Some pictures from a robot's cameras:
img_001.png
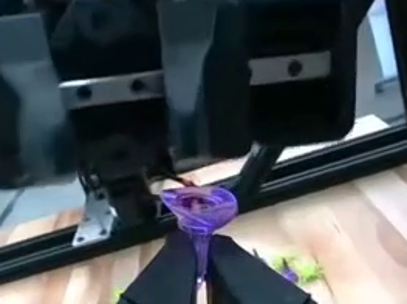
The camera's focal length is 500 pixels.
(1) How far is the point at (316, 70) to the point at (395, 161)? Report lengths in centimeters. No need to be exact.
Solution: 45 centimetres
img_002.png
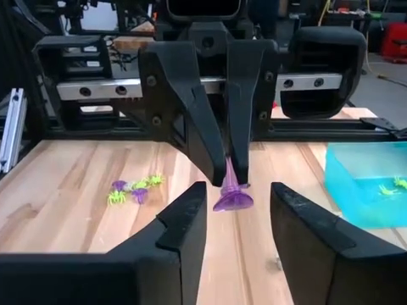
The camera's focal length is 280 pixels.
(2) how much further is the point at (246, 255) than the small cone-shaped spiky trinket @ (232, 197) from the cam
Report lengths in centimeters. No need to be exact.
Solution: 23 centimetres
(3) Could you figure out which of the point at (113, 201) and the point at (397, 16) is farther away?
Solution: The point at (397, 16)
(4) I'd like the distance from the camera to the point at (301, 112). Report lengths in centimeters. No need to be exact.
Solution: 19 centimetres
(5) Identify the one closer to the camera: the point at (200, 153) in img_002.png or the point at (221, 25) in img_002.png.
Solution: The point at (200, 153) in img_002.png
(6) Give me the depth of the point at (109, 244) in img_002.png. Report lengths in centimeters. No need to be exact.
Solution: 34 centimetres
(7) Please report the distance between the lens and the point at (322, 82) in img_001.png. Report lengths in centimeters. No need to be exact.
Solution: 20 centimetres
